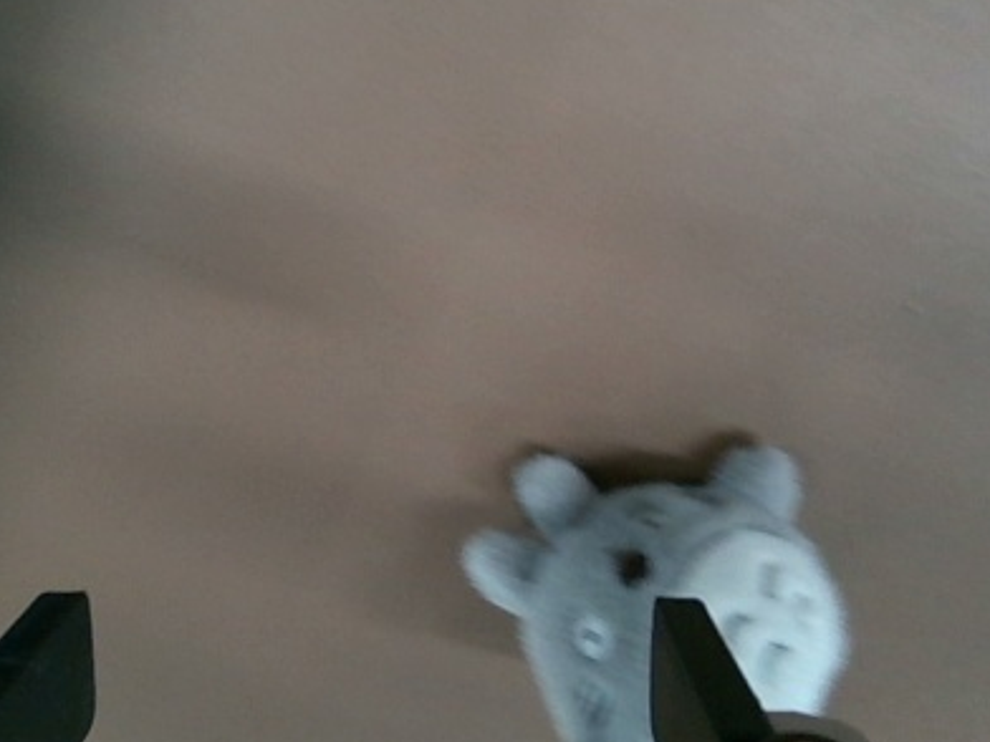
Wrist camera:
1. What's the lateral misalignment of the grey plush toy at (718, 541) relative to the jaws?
Right: 8.8 centimeters.
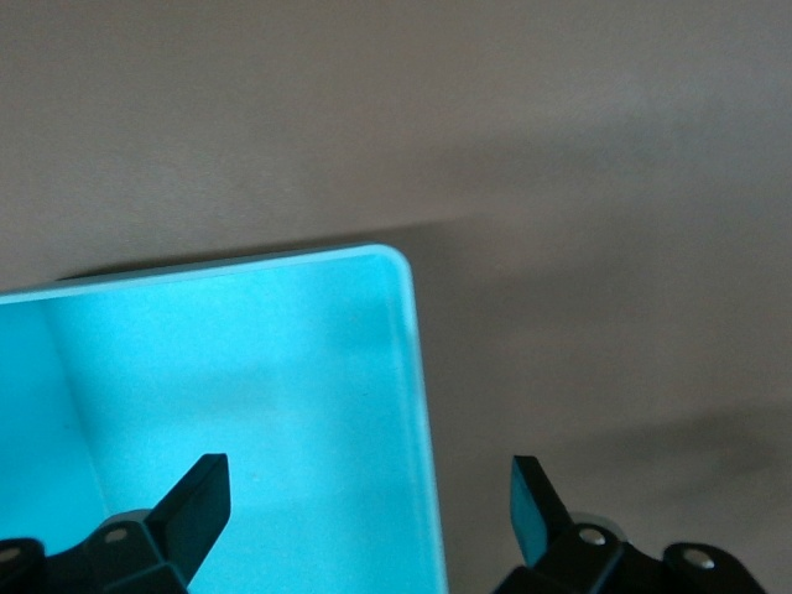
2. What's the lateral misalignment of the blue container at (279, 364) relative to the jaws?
Left: 7.0 centimeters.
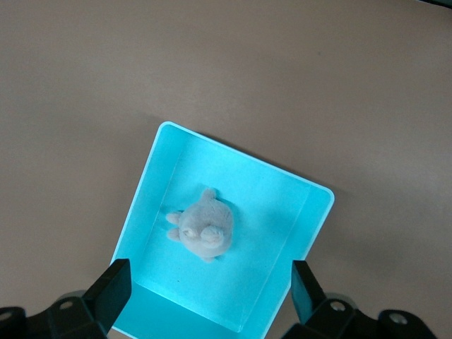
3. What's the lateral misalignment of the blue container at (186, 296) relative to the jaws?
Left: 6.6 centimeters.
